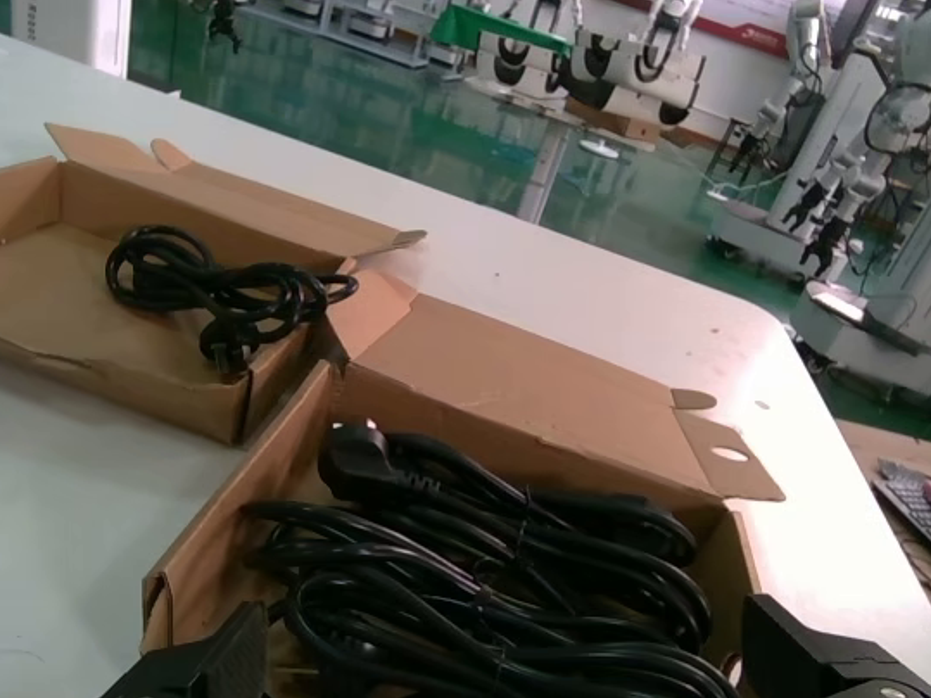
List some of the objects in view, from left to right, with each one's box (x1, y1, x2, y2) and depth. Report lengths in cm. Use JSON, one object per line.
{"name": "black power cable", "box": [105, 225, 358, 375], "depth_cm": 44.7}
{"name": "brown cardboard box", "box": [143, 273, 781, 663], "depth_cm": 42.5}
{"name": "green cloth", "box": [432, 5, 572, 57], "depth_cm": 390.3}
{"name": "brown cardboard box", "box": [565, 98, 663, 143], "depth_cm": 164.4}

